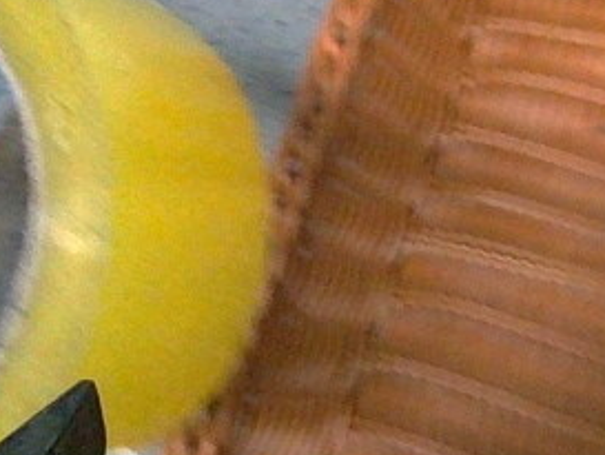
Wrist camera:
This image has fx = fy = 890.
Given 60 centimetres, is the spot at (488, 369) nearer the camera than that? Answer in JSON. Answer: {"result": true}
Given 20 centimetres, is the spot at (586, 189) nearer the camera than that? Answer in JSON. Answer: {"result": false}
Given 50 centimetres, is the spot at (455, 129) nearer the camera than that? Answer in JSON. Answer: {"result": true}
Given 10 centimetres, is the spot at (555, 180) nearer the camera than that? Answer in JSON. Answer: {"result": false}
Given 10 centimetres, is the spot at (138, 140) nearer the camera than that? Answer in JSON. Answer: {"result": false}
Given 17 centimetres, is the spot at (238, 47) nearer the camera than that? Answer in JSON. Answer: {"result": false}
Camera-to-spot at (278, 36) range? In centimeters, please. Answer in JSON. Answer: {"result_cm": 36.0}
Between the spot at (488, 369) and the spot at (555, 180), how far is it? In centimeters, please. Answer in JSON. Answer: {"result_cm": 7.0}
